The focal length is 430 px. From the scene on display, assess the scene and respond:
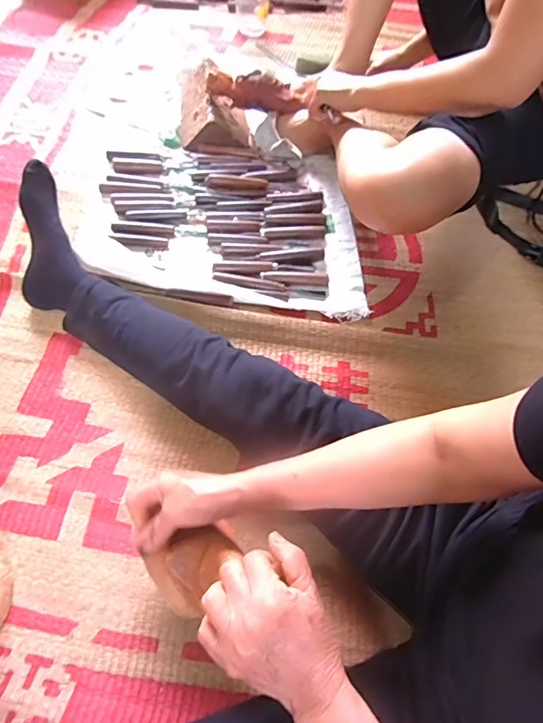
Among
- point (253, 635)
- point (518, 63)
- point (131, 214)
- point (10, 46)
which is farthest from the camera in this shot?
point (10, 46)

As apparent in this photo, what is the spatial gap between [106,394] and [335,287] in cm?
40.3

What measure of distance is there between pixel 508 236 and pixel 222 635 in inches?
31.82

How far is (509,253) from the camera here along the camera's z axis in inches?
30.87

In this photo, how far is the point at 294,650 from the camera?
315 mm

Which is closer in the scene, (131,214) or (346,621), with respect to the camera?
(346,621)

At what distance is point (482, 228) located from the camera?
831mm

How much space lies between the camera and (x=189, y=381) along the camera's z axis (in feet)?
1.80

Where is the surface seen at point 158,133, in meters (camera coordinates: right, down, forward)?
(-0.226, -0.453, 0.860)

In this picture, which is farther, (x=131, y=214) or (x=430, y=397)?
(x=131, y=214)

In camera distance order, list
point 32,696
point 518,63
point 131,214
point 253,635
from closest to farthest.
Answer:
1. point 253,635
2. point 32,696
3. point 518,63
4. point 131,214

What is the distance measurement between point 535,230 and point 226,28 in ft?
2.79

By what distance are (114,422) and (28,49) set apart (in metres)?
0.91

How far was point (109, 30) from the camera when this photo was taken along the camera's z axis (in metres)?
1.01

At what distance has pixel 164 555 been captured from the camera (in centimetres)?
43.9

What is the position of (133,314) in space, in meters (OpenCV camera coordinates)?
(-0.197, -0.068, 0.611)

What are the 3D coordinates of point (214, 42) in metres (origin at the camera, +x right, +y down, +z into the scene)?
(-0.134, -0.744, 1.019)

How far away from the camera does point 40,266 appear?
628 millimetres

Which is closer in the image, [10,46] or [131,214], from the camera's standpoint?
[131,214]

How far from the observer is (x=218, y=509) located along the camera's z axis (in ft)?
1.35

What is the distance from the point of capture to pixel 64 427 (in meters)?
0.59

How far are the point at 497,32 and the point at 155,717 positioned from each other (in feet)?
2.88

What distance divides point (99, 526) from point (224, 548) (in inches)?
7.55
